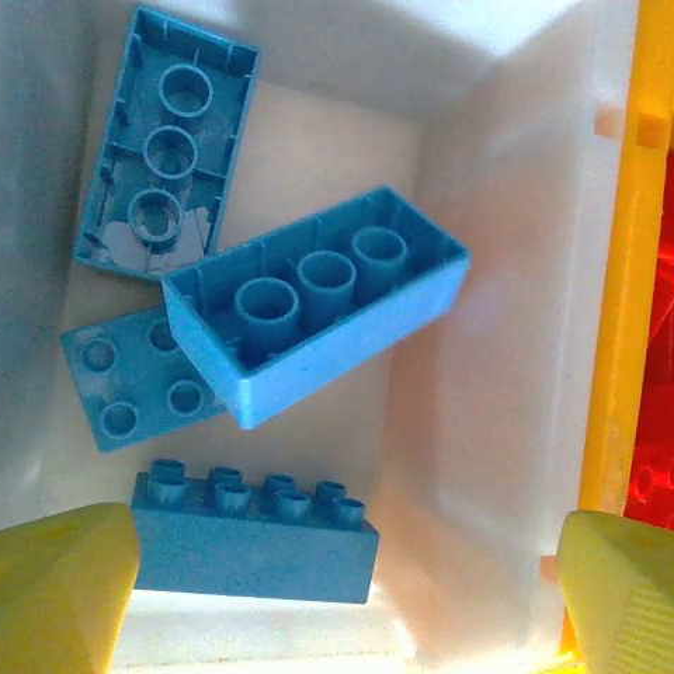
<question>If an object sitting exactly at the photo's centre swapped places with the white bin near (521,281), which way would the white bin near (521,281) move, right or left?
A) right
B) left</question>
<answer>B)</answer>
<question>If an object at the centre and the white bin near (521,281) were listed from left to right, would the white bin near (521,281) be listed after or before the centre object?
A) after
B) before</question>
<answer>A)</answer>
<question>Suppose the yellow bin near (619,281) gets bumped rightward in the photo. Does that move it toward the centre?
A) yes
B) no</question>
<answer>B)</answer>
